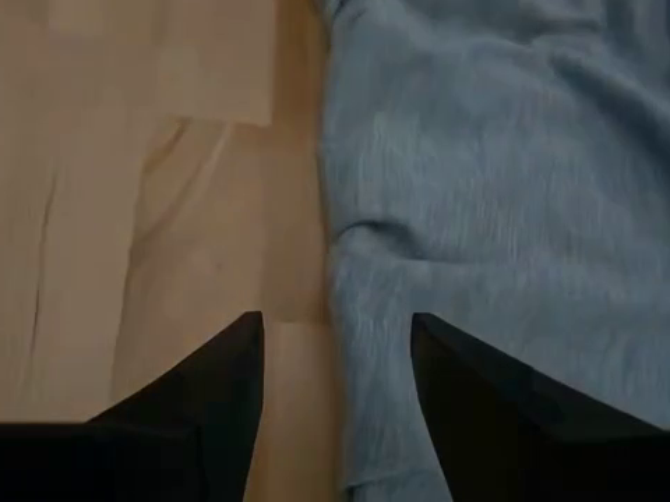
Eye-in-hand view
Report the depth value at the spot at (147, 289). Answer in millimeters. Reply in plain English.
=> It's 148mm away.
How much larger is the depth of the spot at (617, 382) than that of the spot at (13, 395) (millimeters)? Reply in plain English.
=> 53mm.
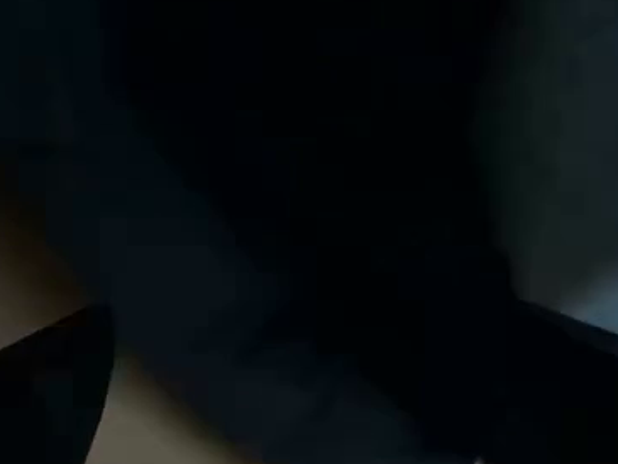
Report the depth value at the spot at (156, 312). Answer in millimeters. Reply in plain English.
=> It's 152mm away.
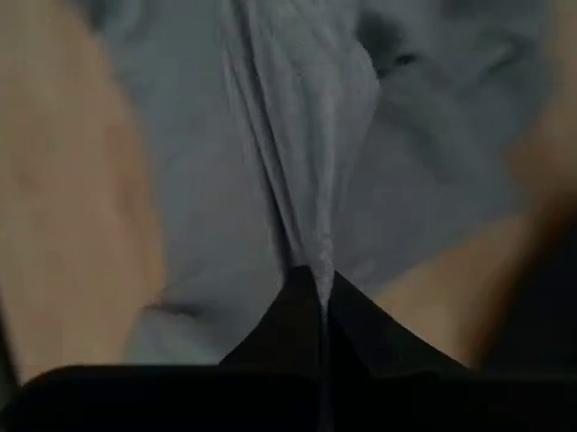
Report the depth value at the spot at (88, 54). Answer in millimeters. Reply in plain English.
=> It's 330mm away.
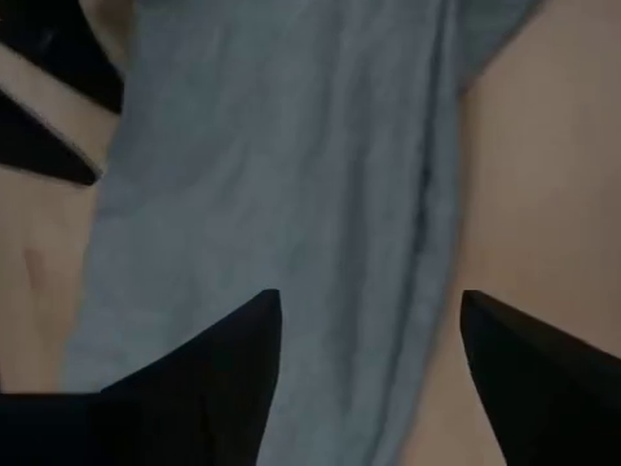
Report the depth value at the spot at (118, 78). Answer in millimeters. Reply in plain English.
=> It's 231mm away.
